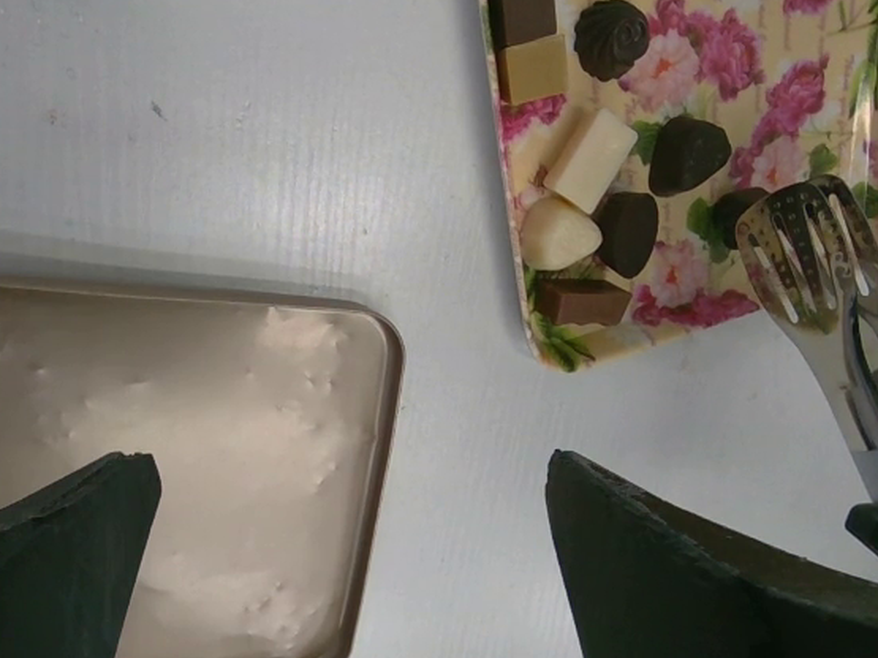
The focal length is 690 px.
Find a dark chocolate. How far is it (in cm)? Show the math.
Pixel: (630, 212)
Opposite edges: (626, 192), (626, 277)
Span in the image = 277 − 192 = 85 px
Actual span ≈ 3.6 cm
Depth = focal length × actual span / span in the image = 690 × 3.6 / 85 = 29.2 cm
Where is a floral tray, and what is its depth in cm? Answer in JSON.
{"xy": [783, 64], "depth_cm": 30.0}
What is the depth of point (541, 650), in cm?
38.3
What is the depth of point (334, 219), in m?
0.271
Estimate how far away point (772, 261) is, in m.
0.266
